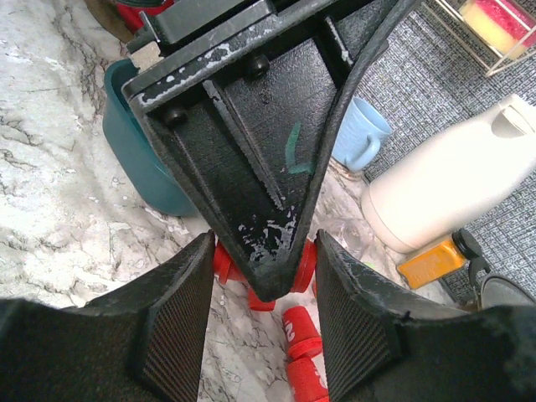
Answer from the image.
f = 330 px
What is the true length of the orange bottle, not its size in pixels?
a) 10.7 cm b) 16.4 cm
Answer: a)
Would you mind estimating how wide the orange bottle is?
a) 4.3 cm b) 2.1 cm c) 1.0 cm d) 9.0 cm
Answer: a)
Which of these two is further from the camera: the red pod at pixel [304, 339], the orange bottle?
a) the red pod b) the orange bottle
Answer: b)
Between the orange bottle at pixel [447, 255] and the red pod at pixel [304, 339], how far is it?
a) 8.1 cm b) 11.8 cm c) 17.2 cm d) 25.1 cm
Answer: d)
